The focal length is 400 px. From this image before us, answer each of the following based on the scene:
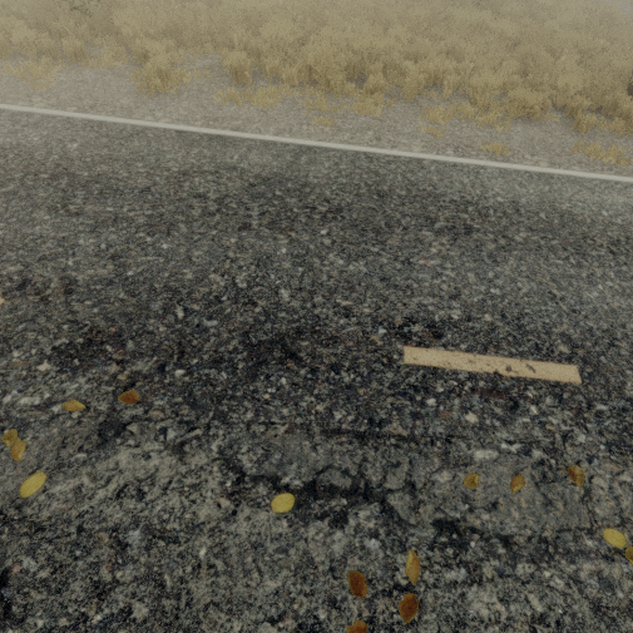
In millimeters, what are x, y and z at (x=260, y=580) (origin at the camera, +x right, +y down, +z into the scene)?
(-319, 1536, 2448)

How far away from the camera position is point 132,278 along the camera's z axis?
3.86m

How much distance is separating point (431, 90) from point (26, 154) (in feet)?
22.4

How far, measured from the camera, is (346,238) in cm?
434

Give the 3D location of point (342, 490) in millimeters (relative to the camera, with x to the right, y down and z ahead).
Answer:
(185, 1159, 2742)

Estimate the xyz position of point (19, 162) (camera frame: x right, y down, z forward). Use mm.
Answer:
(-3612, -1899, 5053)

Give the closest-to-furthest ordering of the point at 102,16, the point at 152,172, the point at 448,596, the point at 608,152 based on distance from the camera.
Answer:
the point at 448,596 < the point at 152,172 < the point at 608,152 < the point at 102,16

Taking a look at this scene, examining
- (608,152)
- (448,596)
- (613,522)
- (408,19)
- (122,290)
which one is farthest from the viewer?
(408,19)

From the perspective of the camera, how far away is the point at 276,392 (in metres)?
3.16

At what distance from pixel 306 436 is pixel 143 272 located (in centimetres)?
225

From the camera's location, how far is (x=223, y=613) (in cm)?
236

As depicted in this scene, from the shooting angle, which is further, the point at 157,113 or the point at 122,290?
the point at 157,113

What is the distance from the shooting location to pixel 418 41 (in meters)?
8.97

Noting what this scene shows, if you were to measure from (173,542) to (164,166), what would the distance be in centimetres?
432

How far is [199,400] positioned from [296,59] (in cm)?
789

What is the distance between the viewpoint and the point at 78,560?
251 centimetres

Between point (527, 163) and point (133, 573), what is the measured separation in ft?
22.1

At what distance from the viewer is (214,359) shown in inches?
131

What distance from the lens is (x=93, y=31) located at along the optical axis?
8.53 metres

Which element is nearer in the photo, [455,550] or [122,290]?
[455,550]

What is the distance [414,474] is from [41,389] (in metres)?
2.80

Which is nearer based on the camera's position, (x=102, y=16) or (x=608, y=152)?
(x=608, y=152)

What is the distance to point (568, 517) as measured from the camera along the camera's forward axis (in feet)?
8.71
